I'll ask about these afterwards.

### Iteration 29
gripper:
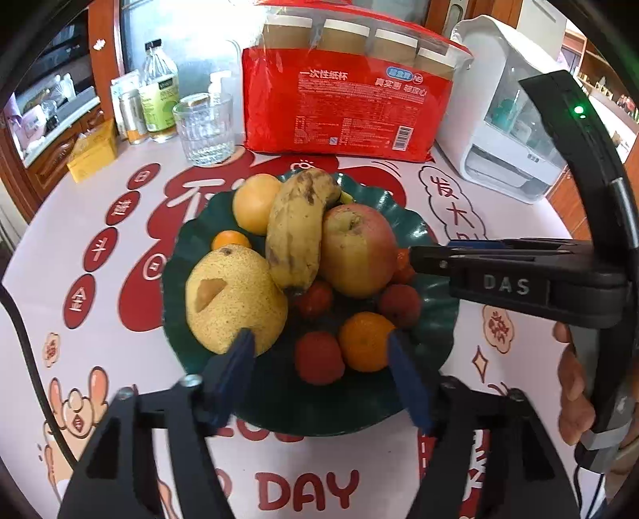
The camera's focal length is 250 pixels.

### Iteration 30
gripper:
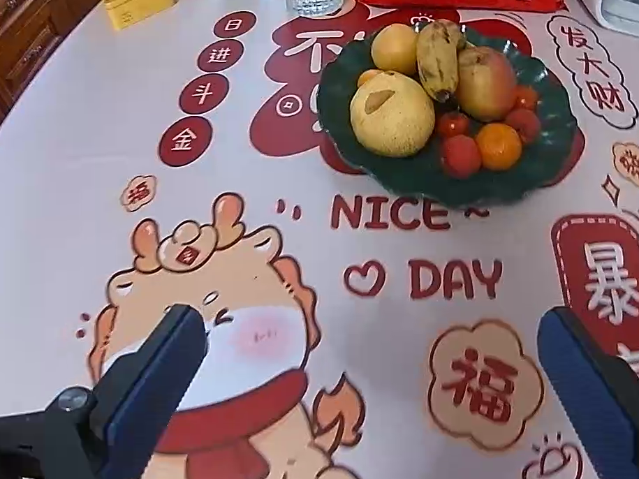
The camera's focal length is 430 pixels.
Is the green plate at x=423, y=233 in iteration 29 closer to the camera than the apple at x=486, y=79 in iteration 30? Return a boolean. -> true
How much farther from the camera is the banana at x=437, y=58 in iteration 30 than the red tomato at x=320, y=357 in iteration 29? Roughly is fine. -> 19 centimeters
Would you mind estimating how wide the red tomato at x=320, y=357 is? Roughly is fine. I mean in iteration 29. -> 3 centimeters
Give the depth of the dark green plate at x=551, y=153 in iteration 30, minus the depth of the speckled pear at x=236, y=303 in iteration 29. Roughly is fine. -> 22 centimeters
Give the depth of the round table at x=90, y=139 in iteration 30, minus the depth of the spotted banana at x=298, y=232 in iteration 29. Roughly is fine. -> 25 centimeters
